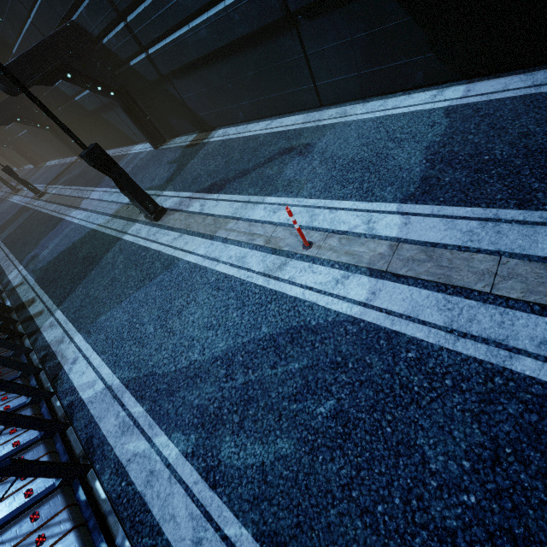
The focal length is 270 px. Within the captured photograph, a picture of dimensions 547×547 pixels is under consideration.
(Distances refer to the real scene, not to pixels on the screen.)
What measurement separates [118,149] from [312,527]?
20619 mm

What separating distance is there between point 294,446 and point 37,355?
25.0ft

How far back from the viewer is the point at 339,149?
6.45 m

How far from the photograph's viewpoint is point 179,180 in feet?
32.1

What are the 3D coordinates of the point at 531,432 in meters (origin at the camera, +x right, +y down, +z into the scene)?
(2.36, 1.45, 2.51)

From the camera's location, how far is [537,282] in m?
3.14

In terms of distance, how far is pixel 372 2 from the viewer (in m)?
5.60

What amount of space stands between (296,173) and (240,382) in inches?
194

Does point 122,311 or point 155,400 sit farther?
point 122,311

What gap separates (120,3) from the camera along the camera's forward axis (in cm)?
849

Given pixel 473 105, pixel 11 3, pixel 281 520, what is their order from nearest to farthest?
pixel 281 520 < pixel 473 105 < pixel 11 3

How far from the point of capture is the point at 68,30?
10.1 meters

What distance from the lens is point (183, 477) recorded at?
3686 mm

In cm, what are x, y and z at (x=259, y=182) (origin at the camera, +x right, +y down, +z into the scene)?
(-37, -241, 724)

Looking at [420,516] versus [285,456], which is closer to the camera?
[420,516]

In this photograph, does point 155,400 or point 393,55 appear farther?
point 393,55

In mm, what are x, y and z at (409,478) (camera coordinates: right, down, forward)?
(1341, 2014, 2691)

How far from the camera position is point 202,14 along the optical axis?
7.50m

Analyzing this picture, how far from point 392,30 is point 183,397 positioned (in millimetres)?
8293

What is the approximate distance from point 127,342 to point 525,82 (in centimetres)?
927

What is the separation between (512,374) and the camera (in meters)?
2.79

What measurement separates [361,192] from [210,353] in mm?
4085

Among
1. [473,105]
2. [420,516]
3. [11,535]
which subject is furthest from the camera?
[473,105]
